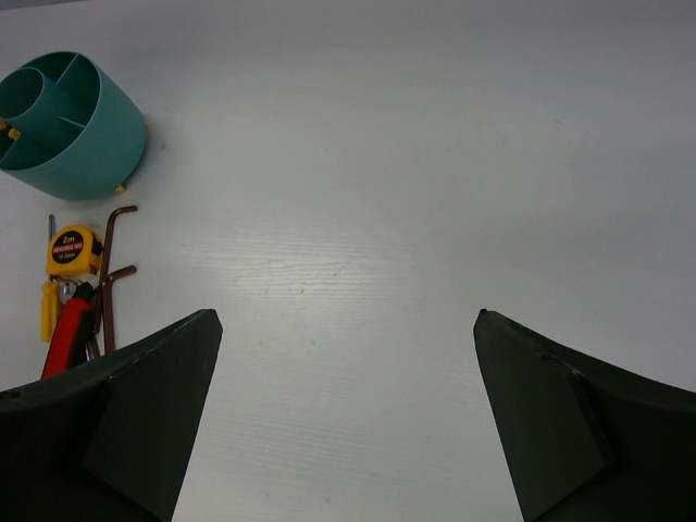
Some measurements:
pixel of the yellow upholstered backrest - Not visible.
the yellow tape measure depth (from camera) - 46 cm.
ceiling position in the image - Not in frame.
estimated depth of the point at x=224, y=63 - 54 cm.
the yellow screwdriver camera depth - 46 cm.
